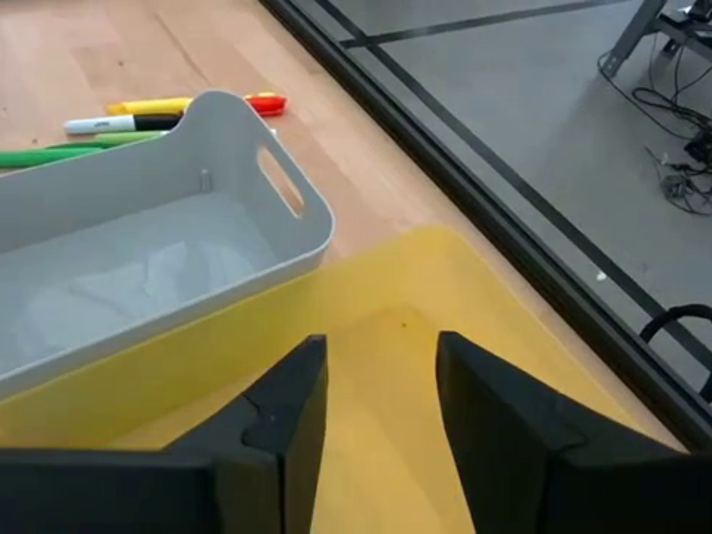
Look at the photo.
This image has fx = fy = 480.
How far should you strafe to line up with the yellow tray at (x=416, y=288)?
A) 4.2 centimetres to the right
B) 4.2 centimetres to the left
A)
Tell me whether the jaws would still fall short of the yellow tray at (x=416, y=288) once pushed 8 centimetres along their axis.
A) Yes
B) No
A)
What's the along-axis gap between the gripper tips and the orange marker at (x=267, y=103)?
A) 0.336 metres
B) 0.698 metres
A)
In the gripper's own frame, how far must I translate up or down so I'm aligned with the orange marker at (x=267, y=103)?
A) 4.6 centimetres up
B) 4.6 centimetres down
A)
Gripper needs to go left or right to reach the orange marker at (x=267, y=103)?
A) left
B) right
A)
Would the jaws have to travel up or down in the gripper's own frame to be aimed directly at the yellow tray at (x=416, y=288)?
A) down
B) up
A)
